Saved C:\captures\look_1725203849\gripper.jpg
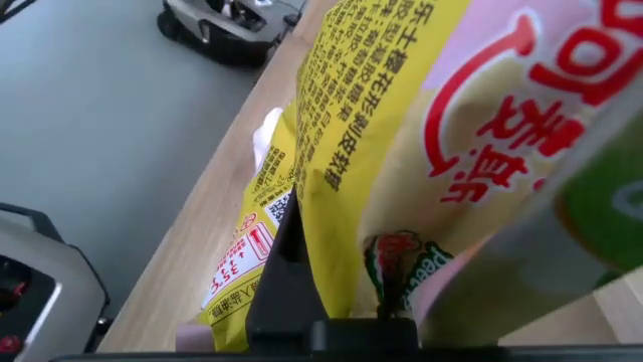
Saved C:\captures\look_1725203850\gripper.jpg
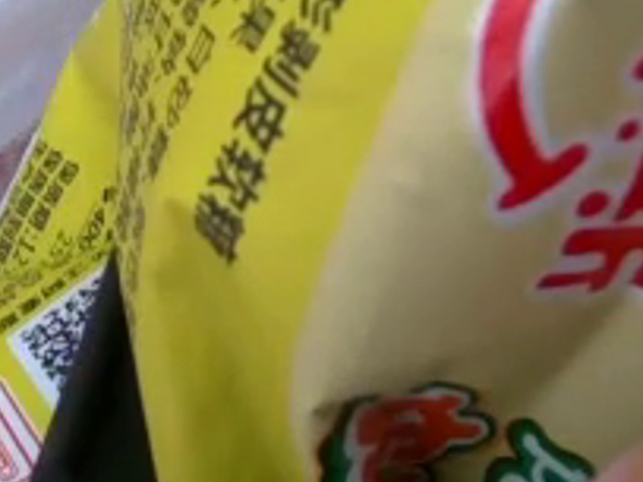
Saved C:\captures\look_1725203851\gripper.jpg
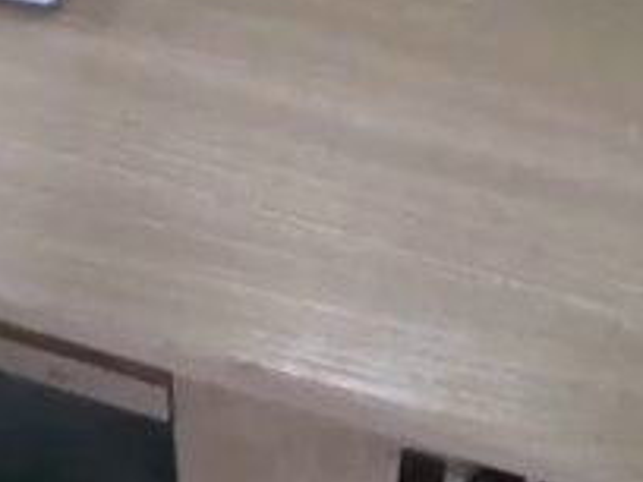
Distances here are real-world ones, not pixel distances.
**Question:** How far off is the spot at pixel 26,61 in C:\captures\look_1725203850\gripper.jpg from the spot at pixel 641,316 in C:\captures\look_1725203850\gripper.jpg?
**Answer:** 0.19 m

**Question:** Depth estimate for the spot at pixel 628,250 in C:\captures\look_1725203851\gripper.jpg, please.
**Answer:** 0.43 m

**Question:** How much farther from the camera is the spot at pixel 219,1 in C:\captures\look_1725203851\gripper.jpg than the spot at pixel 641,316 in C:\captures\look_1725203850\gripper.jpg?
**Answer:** 0.40 m

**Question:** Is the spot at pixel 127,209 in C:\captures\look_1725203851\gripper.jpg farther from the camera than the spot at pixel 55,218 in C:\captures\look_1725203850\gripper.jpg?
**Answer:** yep

